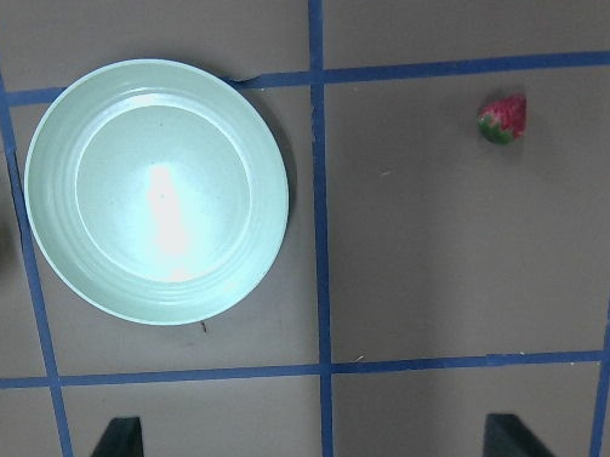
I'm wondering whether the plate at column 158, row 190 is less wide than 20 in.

yes

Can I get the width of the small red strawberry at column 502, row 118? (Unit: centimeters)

about 3.2 cm

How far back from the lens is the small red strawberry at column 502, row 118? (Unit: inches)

about 15.9 in

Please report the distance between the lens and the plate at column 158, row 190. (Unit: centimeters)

about 43.9 cm

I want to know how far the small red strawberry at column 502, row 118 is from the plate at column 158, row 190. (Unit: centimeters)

about 25.9 cm

